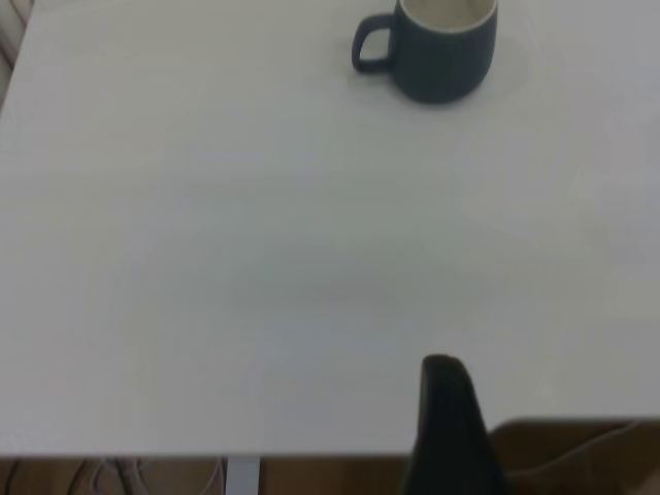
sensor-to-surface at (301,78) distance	0.601 m.
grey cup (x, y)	(437,41)
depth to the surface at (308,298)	0.507 m.
